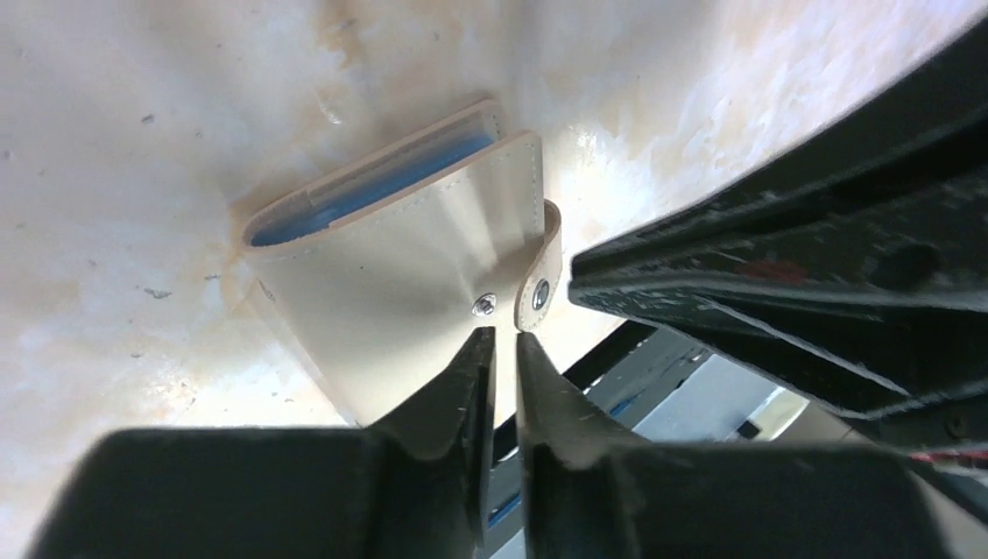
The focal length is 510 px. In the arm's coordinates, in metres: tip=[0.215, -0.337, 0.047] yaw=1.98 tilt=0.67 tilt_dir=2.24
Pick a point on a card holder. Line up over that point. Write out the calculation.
Card holder: pixel (413, 239)
Where the gripper would land: (474, 317)
Gap right in the image ≈ -0.018 m
Gap up in the image ≈ 0.038 m
Image right, in the arm's axes = (cos(yaw), sin(yaw)) = (cos(1.98), sin(1.98)) = (-0.398, 0.917)
Image up, in the arm's axes = (-sin(yaw), cos(yaw)) = (-0.917, -0.398)
Move = gap right × image right + gap up × image up = -0.018 × (-0.398, 0.917) + 0.038 × (-0.917, -0.398) = (-0.028, -0.032) m
Target = tip + move = (0.215, -0.337) + (-0.028, -0.032) = (0.187, -0.369) m
Distance to move = √((-0.028)² + (-0.032)²) = 0.043 m
Lined up before moving (within 0.02 m)? 0.043 ≥ 0.02, so no
